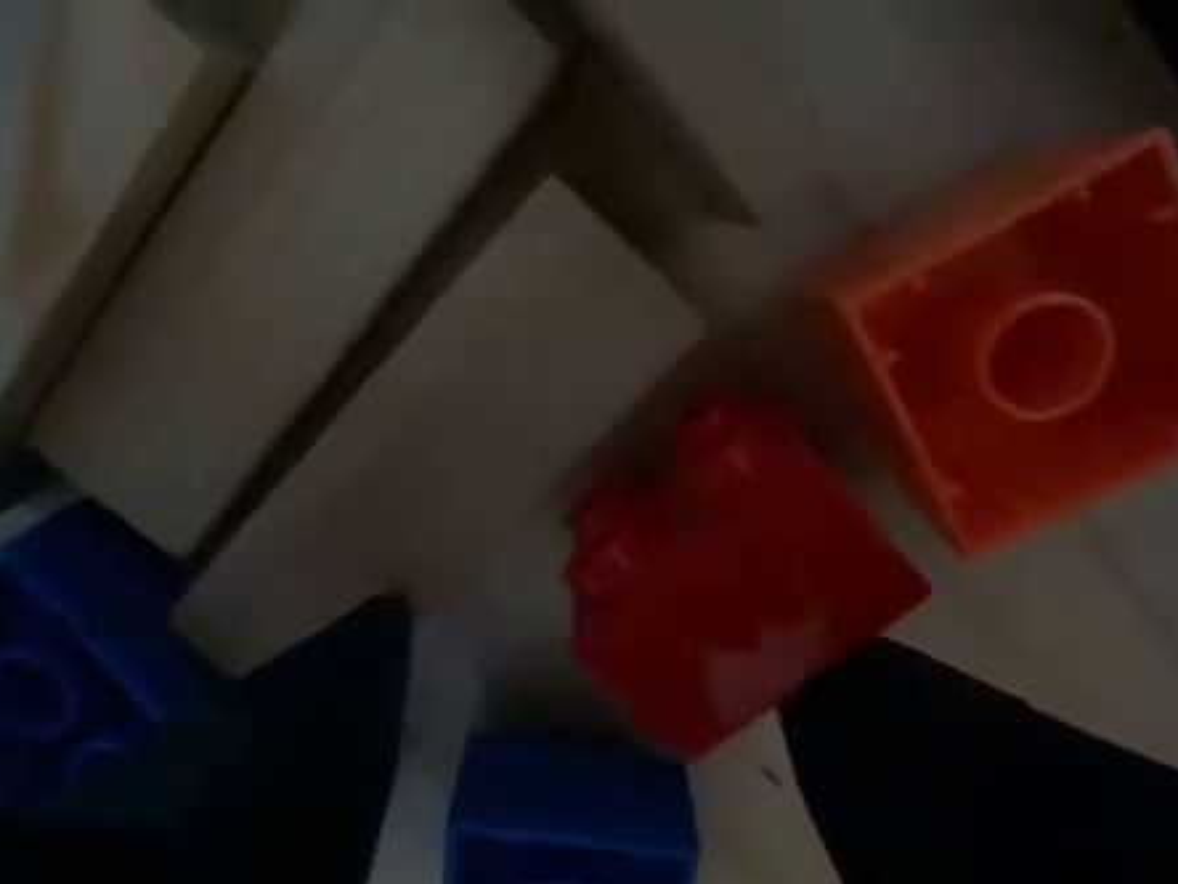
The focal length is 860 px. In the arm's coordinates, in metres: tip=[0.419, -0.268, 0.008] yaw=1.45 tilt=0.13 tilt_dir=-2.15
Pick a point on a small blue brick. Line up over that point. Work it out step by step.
Small blue brick: pixel (574, 848)
Going straight down, the gripper lands at: (597, 627)
Error right in the image ≈ -0.002 m
Error up in the image ≈ -0.025 m
Image right, in the arm's axes = (cos(yaw), sin(yaw)) = (cos(1.45), sin(1.45)) = (0.121, 0.993)
Image up, in the arm's axes = (-sin(yaw), cos(yaw)) = (-0.993, 0.121)
Move = error right × image right + error up × image up = -0.002 × (0.121, 0.993) + (-0.025) × (-0.993, 0.121) = (0.025, -0.005) m
Goal = tip + move = (0.419, -0.268) + (0.025, -0.005) = (0.444, -0.273) m
Distance to move = √(0.025² + (-0.005)²) = 0.025 m
Lined up already (within 0.02 m)? 0.025 ≥ 0.02, so no
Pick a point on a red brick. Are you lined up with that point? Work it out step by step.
Red brick: pixel (733, 582)
Going straight down, the gripper lands at: (597, 627)
Error right in the image ≈ 0.013 m
Error up in the image ≈ 0.014 m
Image right, in the arm's axes = (cos(yaw), sin(yaw)) = (cos(1.45), sin(1.45)) = (0.121, 0.993)
Image up, in the arm's axes = (-sin(yaw), cos(yaw)) = (-0.993, 0.121)
Move = error right × image right + error up × image up = 0.013 × (0.121, 0.993) + 0.014 × (-0.993, 0.121) = (-0.012, 0.015) m
Goal = tip + move = (0.419, -0.268) + (-0.012, 0.015) = (0.407, -0.253) m
Distance to move = √((-0.012)² + 0.015²) = 0.019 m
Lined up (within 0.02 m)? 0.019 < 0.02, so yes
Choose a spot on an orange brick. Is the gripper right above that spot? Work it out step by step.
Orange brick: pixel (1044, 341)
Going straight down, the gripper lands at: (597, 627)
Error right in the image ≈ 0.044 m
Error up in the image ≈ 0.038 m
Image right, in the arm's axes = (cos(yaw), sin(yaw)) = (cos(1.45), sin(1.45)) = (0.121, 0.993)
Image up, in the arm's axes = (-sin(yaw), cos(yaw)) = (-0.993, 0.121)
Move = error right × image right + error up × image up = 0.044 × (0.121, 0.993) + 0.038 × (-0.993, 0.121) = (-0.032, 0.048) m
Goal = tip + move = (0.419, -0.268) + (-0.032, 0.048) = (0.387, -0.220) m
Distance to move = √((-0.032)² + 0.048²) = 0.058 m
Lined up (within 0.02 m)? 0.058 ≥ 0.02, so no
